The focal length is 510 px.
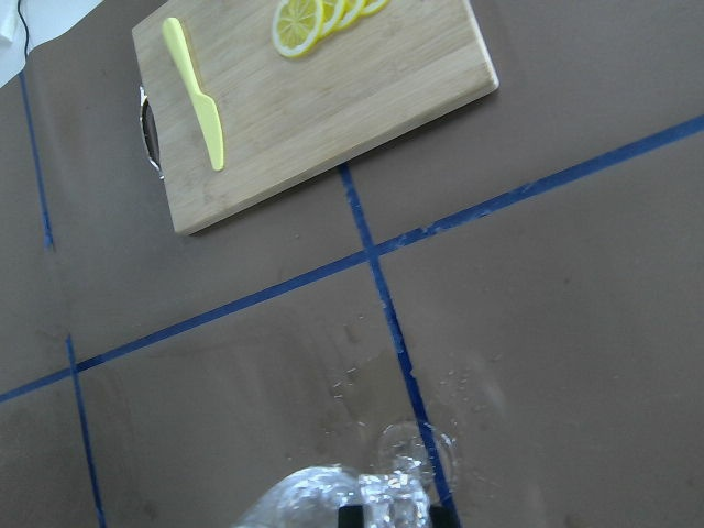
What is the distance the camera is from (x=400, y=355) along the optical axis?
1.349 feet

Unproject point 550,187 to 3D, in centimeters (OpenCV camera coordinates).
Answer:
(14.2, -5.4, 36.6)

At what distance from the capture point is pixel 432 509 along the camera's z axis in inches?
6.43

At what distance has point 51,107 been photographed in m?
0.635

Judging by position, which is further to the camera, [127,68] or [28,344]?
[28,344]

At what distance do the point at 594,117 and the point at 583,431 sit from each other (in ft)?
0.716

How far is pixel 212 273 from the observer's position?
0.505 meters

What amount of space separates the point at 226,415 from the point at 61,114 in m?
0.428

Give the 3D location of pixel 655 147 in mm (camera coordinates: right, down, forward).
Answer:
(200, -76, 337)

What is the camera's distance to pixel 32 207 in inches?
25.34

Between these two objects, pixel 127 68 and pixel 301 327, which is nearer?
pixel 301 327

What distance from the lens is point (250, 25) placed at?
0.476 meters

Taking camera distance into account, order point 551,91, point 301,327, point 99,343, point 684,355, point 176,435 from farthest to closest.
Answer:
point 99,343 → point 176,435 → point 301,327 → point 551,91 → point 684,355

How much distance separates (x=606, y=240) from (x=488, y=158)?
0.335ft

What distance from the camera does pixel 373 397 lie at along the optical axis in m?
0.420

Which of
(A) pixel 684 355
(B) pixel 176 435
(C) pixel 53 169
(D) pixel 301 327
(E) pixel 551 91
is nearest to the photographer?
(A) pixel 684 355

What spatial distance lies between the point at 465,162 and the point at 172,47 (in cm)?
32.5

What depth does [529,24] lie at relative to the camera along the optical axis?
1.238 ft

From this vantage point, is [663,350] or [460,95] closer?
[663,350]

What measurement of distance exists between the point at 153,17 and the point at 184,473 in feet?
1.553

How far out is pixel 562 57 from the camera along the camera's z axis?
1.201ft

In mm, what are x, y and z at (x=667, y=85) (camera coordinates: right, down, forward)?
(208, -117, 336)

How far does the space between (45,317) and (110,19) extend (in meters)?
0.364
